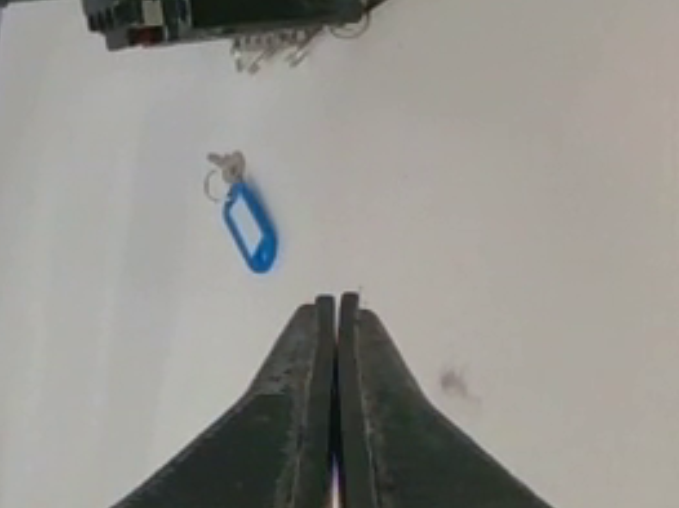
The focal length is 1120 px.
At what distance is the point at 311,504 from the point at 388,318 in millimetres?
341

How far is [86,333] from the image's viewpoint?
623 mm

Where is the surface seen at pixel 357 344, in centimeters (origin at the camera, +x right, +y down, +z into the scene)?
(0.2, 1.0, 12.6)

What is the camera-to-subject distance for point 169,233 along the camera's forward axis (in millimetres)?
566

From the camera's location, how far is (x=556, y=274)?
36.3 centimetres

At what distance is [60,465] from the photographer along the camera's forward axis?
630 mm

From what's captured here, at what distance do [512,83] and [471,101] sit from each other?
0.78 inches

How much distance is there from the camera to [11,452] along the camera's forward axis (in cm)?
68.3

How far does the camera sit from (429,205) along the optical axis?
1.357 ft

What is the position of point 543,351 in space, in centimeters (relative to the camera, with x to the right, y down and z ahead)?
(6.6, 3.2, 36.3)

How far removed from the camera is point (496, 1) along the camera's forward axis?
39.8 cm

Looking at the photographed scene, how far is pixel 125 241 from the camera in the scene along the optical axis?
0.60 metres

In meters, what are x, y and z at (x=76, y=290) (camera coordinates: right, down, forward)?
(-0.151, 0.020, 0.642)

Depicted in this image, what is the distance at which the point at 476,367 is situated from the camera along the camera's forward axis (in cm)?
38.7

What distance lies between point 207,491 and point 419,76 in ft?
1.16

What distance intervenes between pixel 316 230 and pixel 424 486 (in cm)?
38.2

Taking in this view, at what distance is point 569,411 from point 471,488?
27.3 cm

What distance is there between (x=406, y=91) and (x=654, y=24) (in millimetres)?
115
